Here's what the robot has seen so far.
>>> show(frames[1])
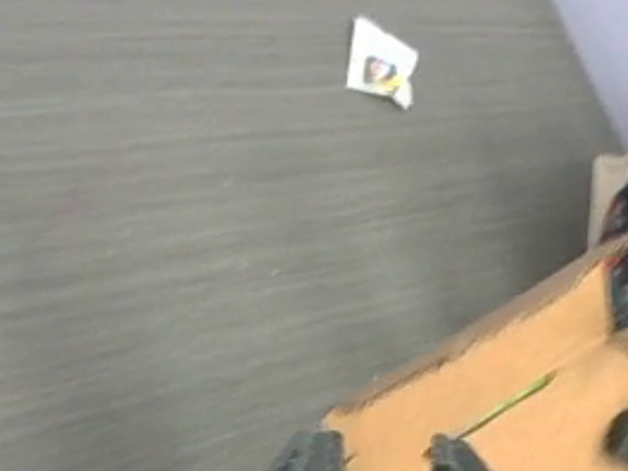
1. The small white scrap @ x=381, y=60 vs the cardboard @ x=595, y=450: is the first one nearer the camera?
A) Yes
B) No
B)
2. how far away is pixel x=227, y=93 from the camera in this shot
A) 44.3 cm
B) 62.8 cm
B)
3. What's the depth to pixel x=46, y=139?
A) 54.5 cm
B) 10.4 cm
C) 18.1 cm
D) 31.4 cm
A)
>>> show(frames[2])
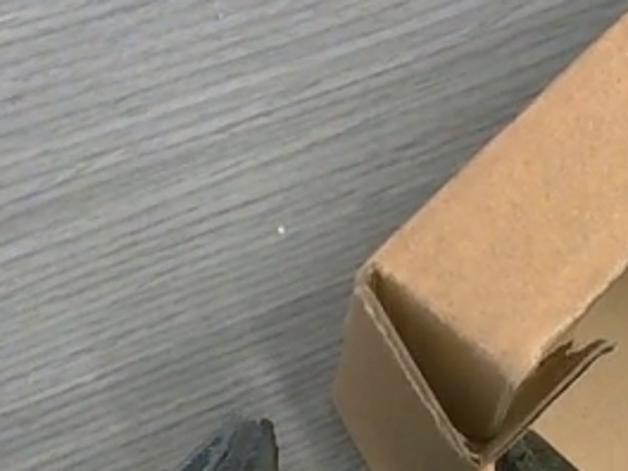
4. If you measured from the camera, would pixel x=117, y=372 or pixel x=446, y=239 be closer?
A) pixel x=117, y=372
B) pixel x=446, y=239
B)
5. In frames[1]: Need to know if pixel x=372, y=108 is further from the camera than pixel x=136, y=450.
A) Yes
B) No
A)
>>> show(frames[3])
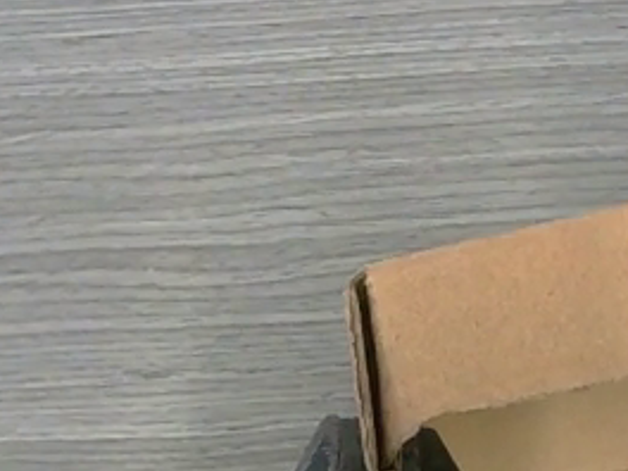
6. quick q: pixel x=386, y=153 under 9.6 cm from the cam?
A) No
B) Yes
A)
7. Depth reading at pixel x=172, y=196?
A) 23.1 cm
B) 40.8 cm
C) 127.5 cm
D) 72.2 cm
A)
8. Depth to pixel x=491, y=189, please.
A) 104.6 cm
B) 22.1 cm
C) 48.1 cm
B)
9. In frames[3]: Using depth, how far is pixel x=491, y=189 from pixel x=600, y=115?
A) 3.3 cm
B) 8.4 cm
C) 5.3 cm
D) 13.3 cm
A)
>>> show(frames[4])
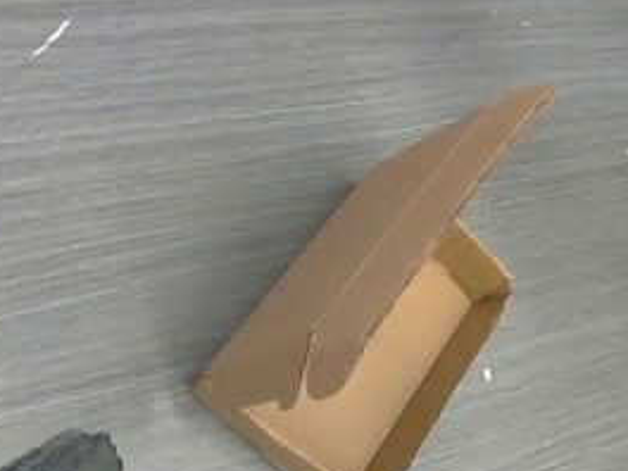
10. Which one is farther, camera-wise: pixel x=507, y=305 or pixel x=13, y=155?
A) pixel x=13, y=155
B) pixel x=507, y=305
B)
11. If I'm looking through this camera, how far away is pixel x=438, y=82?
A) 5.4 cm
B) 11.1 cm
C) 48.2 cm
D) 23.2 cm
C)
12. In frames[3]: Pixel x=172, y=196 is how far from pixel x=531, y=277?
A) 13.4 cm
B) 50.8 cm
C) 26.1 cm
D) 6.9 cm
A)
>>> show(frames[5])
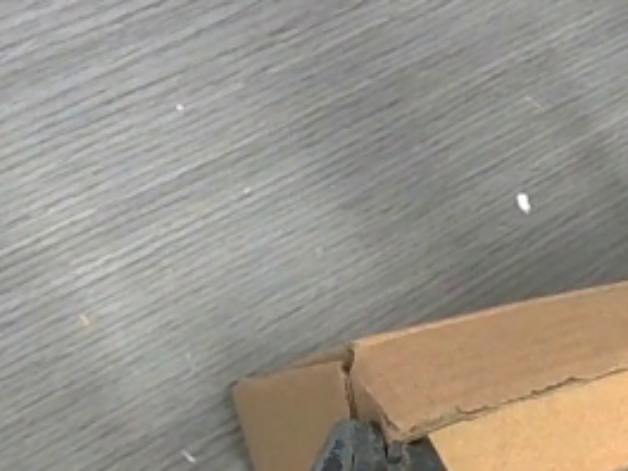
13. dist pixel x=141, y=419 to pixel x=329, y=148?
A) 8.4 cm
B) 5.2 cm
A)
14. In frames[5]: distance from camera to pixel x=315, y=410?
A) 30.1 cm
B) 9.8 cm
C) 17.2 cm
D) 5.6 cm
C)
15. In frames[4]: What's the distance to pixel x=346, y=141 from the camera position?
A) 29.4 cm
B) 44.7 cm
B)
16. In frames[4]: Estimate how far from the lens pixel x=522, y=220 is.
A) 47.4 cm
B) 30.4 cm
A)
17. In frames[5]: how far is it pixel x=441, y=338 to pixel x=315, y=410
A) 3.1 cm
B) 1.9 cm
A)
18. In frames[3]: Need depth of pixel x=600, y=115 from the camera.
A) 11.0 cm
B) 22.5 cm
B)
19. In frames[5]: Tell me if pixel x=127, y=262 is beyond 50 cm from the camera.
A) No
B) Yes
A)
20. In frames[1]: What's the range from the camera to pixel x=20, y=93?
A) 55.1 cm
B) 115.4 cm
A)
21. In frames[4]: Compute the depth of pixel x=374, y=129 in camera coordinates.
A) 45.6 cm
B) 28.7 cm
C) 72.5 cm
A)
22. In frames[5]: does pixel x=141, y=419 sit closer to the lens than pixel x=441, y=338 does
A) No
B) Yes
A)
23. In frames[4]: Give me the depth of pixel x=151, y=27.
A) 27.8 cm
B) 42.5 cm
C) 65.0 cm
B)
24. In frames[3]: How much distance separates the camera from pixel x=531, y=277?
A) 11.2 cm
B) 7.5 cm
A)
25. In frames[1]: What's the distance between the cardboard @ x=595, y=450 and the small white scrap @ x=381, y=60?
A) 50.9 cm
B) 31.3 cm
A)
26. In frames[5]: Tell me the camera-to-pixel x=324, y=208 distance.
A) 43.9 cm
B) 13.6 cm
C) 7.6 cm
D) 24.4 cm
D)
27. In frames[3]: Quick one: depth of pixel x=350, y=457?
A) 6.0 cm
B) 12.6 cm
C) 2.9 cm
B)
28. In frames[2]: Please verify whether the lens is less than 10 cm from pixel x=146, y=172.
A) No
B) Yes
A)
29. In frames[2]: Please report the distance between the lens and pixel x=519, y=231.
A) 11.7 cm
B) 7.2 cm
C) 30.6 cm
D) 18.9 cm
A)
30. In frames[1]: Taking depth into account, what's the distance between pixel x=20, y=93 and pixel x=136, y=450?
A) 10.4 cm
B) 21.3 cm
B)
